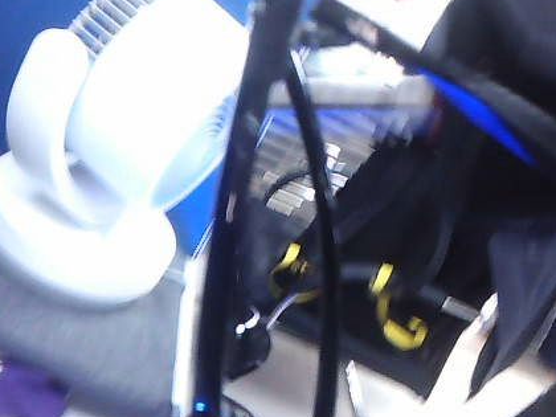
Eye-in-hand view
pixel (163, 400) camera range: 54.6 cm
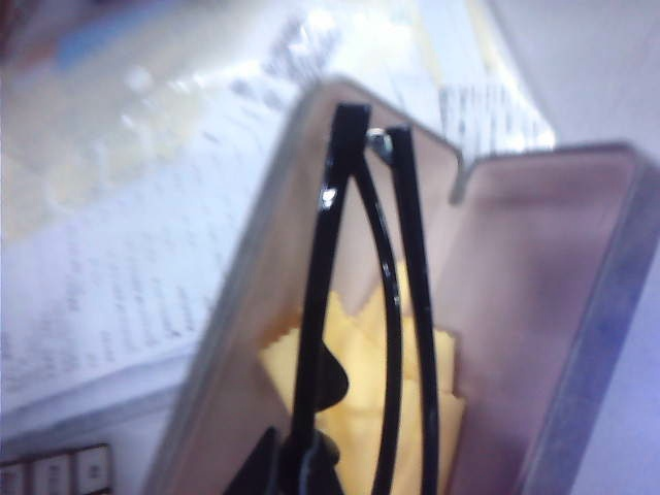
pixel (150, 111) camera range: 22.7 cm
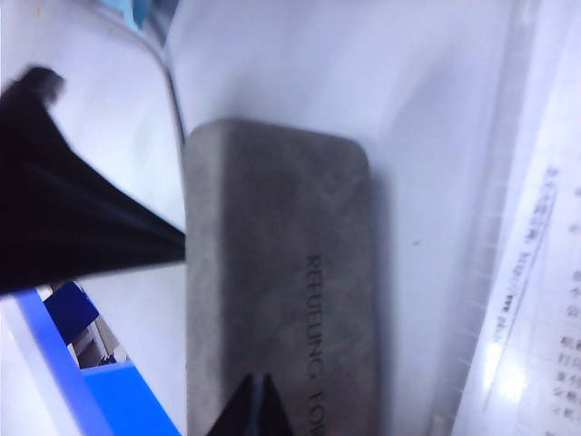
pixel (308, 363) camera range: 11.8 cm
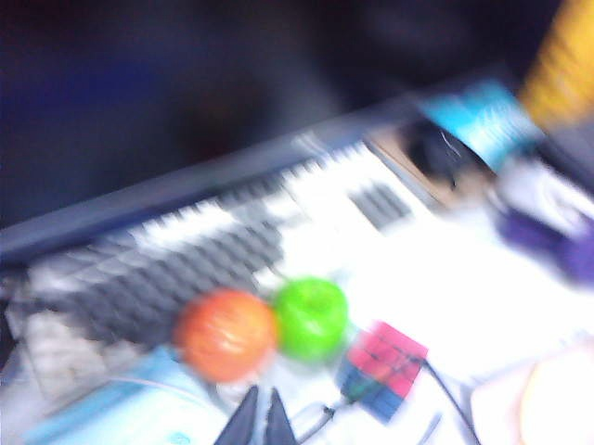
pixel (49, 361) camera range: 36.0 cm
